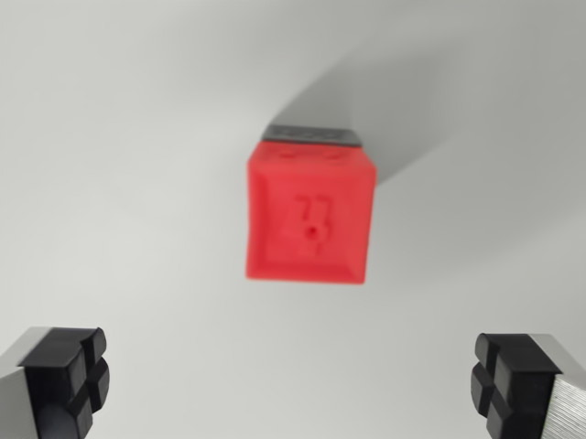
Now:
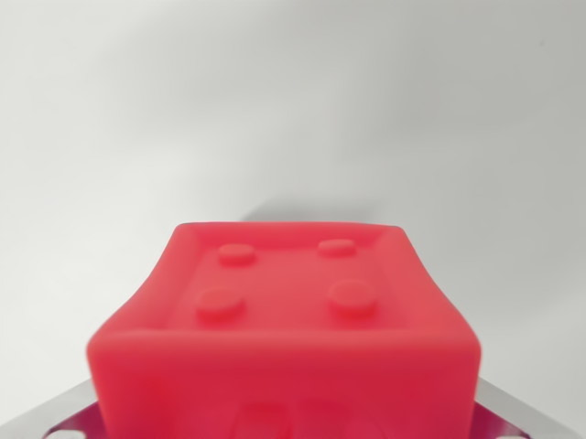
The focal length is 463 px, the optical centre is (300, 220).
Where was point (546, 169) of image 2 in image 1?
[538, 58]
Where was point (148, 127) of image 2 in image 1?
[220, 18]
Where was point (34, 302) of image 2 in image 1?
[120, 170]
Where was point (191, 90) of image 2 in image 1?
out of view
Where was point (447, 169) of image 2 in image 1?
[459, 57]
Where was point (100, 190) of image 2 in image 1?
[179, 73]
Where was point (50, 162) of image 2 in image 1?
[140, 47]
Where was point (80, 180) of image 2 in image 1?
[163, 64]
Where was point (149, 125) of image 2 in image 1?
[221, 17]
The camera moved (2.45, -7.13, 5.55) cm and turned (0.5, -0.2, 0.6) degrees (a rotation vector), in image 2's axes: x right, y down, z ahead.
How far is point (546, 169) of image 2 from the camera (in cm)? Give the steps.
In image 1: (538, 58)
Lens distortion: small
Corrected for the turn = (538, 58) rotated by (-0.5, 0.2, -0.6) degrees = (538, 60)
Parallax in y = 60 - 169 = -109 px
Pixels from centre = 60 - 220 = -160 px
Depth = (focal length · move down - pixels from centre · move ahead) / parallax = (463 · (-7.13) - (-160) · 5.55) / (-109) = (-3301.19 - (-888)) / (-109) = -2413.19 / (-109) = 22.1 cm
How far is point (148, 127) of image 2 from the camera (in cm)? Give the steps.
In image 1: (220, 18)
Lens distortion: small
Corrected for the turn = (220, 18) rotated by (-0.5, 0.2, -0.6) degrees = (220, 24)
Parallax in y = 24 - 127 = -103 px
Pixels from centre = 24 - 220 = -196 px
Depth = (focal length · move down - pixels from centre · move ahead) / parallax = (463 · (-7.13) - (-196) · 5.55) / (-103) = (-3301.19 - (-1087.8)) / (-103) = -2213.39 / (-103) = 21.5 cm
